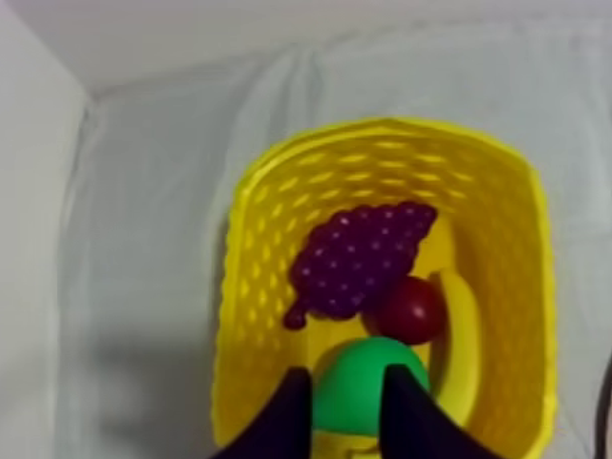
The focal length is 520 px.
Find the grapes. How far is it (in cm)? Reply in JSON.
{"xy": [359, 260], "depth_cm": 36.5}
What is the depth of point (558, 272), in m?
0.375
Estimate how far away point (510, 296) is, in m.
0.325
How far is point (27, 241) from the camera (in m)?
0.426
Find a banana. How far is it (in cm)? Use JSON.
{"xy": [462, 347], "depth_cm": 33.0}
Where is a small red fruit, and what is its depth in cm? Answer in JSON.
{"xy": [409, 309], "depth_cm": 34.5}
